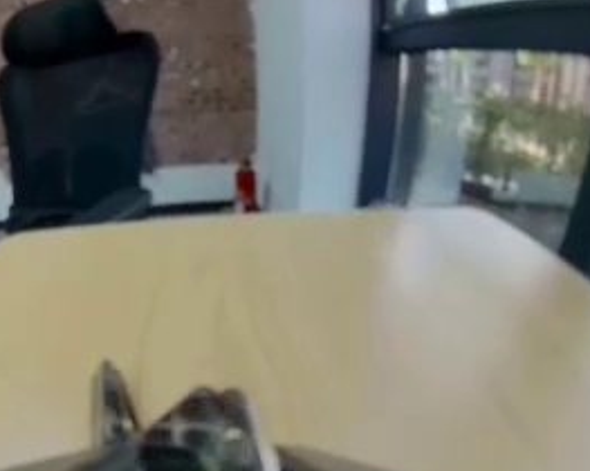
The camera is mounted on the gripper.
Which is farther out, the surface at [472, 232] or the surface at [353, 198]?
the surface at [353, 198]

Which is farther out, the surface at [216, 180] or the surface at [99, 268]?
the surface at [216, 180]

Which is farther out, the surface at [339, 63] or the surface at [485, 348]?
the surface at [339, 63]

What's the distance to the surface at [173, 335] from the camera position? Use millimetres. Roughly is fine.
approximately 192 mm

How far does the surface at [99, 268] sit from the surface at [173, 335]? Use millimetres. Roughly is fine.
approximately 124 mm

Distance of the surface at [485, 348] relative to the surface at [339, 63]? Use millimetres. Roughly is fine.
approximately 1270 mm

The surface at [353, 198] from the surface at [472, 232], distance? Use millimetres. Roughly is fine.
approximately 1111 mm

